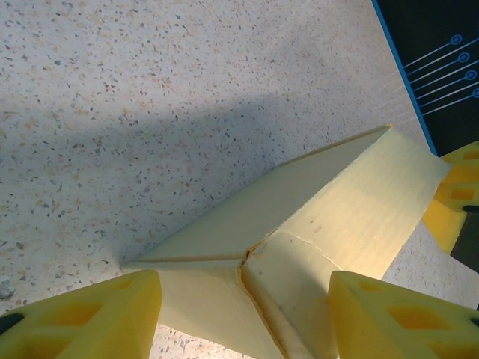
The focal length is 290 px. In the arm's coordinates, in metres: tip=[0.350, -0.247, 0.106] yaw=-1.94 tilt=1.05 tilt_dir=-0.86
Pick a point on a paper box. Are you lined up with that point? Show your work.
Paper box: pixel (299, 224)
Going straight down, the gripper lands at: (243, 286)
Gap right in the picture ≈ 0.019 m
Gap up in the picture ≈ 0.021 m
Picture right, in the arm's axes = (cos(yaw), sin(yaw)) = (cos(-1.94), sin(-1.94)) = (-0.361, -0.933)
Picture up, in the arm's axes = (-sin(yaw), cos(yaw)) = (0.933, -0.361)
Move = gap right × picture right + gap up × picture up = 0.019 × (-0.361, -0.933) + 0.021 × (0.933, -0.361) = (0.013, -0.025) m
Target = tip + move = (0.350, -0.247) + (0.013, -0.025) = (0.363, -0.272) m
Distance to move = √(0.013² + (-0.025)²) = 0.028 m
Lined up (within 0.02 m)? 0.028 ≥ 0.02, so no
